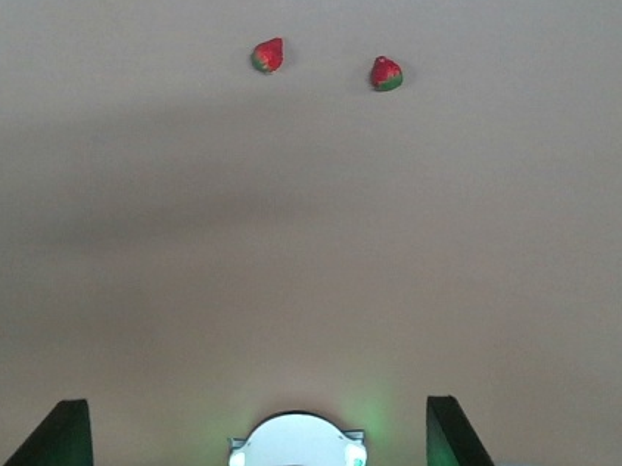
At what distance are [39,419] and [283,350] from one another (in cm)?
36.2

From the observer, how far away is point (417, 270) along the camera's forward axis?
2.318 feet

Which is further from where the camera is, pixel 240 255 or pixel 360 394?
pixel 360 394

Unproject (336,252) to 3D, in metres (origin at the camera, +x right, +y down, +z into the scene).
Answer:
(0.031, 0.023, 0.697)

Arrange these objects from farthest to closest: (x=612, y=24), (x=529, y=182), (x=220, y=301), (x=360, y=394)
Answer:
(x=360, y=394), (x=220, y=301), (x=529, y=182), (x=612, y=24)

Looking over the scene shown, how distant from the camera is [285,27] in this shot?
1.944 ft

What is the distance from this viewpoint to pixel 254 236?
689 mm

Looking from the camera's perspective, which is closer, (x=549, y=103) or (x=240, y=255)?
(x=549, y=103)

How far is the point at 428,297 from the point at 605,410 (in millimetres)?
306

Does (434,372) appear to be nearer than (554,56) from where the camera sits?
No

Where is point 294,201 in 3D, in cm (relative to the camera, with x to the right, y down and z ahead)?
(-2.0, -3.8, 67.1)

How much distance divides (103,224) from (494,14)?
1.650ft

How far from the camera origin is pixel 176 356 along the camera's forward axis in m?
0.756

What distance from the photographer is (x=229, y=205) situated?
2.210ft

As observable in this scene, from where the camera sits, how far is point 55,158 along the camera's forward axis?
25.59 inches

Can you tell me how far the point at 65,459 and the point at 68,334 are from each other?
2.180 ft

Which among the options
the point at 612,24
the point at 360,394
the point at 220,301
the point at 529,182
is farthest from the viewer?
the point at 360,394

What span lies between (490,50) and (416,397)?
1.493 ft

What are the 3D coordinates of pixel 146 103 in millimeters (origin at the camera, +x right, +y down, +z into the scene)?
(-184, -144, 626)

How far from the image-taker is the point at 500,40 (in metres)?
0.598

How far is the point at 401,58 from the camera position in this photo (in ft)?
1.988

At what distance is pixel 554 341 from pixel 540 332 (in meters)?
0.024

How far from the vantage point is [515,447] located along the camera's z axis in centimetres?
81.6
